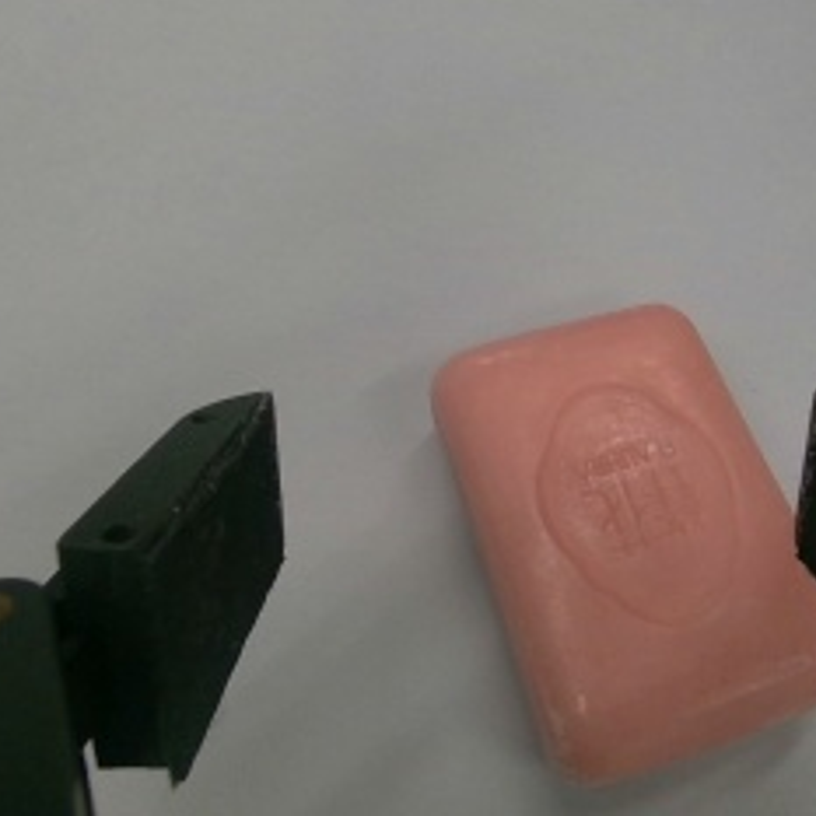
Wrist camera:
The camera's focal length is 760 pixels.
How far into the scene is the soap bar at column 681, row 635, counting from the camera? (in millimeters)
Approximately 118 millimeters
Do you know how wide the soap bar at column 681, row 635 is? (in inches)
Approximately 2.0 inches
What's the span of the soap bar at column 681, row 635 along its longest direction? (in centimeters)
Approximately 7.5 centimeters
